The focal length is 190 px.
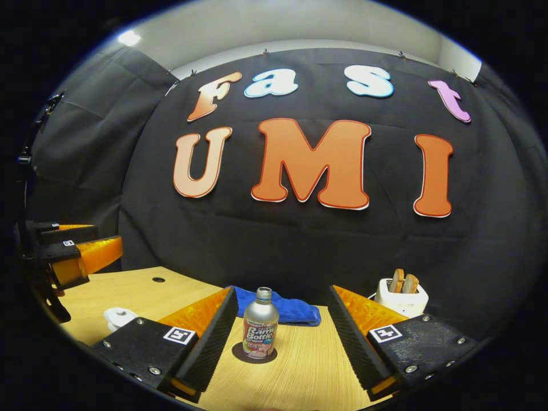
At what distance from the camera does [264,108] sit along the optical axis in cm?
63.2

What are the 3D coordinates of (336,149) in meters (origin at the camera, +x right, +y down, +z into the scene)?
(0.197, -0.204, 0.532)

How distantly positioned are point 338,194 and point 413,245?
31.8 cm

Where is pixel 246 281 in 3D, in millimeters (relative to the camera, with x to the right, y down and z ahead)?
(-102, 308, 602)

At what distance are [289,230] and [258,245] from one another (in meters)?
0.118

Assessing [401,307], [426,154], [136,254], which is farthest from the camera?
[136,254]

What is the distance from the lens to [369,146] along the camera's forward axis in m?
0.504

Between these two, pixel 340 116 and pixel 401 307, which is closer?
pixel 401 307

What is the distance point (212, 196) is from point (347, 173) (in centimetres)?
48.2

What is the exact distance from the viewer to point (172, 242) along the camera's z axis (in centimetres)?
68.2

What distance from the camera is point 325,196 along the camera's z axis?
53.0 centimetres

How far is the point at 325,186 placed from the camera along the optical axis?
1.743 ft

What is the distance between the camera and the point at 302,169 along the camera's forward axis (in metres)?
0.558

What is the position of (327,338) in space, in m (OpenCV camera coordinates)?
(0.128, 0.368, 0.317)

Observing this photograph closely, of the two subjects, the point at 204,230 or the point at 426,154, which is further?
the point at 204,230

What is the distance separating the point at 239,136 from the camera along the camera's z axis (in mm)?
647

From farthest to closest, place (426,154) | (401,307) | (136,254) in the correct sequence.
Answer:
1. (136,254)
2. (426,154)
3. (401,307)

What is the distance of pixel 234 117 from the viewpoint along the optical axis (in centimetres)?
66.2

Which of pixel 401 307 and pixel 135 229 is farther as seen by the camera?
pixel 135 229

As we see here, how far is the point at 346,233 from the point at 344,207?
0.301 ft

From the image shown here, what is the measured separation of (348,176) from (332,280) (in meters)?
0.371

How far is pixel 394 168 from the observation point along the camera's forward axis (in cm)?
48.0

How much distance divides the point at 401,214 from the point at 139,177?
1077 millimetres
